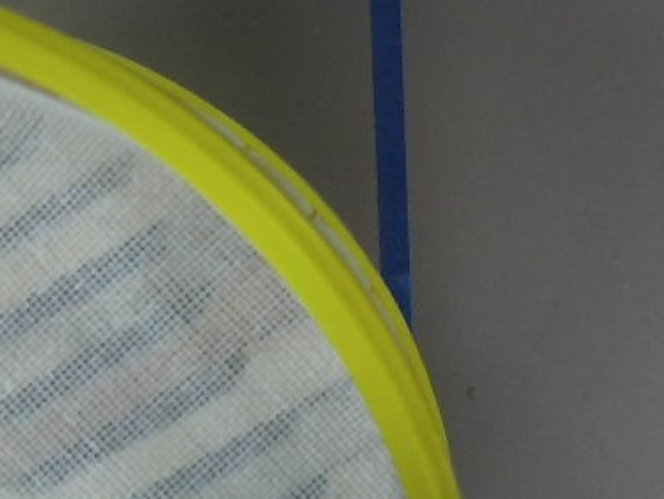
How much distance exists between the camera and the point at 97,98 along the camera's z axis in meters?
0.12

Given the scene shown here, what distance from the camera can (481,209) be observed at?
0.894 ft

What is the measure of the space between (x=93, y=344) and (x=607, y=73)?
0.19 m

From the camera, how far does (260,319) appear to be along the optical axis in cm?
14.9

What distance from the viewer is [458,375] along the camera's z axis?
278 mm

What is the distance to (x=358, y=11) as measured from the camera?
0.27m

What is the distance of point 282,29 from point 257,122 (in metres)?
0.03

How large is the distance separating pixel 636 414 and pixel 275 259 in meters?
0.20

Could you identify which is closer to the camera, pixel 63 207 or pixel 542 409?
pixel 63 207

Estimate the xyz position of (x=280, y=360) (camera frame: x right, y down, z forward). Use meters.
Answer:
(-0.009, 0.020, 0.150)

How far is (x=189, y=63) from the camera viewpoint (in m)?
0.27

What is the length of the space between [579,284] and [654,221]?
0.108 ft

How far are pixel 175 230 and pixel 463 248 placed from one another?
0.14 m

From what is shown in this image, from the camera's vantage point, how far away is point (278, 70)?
27.0 centimetres

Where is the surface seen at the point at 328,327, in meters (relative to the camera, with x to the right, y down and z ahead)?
(0.000, 0.011, 0.120)

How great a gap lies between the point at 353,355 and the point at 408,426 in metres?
0.01

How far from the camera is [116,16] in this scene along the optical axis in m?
0.27

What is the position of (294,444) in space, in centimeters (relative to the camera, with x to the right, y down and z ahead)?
(-0.7, 3.6, 15.2)

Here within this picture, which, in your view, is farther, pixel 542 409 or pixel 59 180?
pixel 542 409

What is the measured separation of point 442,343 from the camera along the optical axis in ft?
0.91

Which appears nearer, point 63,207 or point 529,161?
point 63,207
